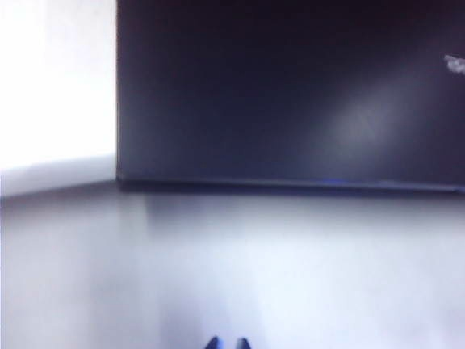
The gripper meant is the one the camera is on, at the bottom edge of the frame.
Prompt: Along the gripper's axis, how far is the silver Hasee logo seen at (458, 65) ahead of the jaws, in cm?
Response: Around 14.5 centimetres

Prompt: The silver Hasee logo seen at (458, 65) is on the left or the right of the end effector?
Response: Right

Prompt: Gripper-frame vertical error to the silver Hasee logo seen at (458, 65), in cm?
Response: 4.4 centimetres up

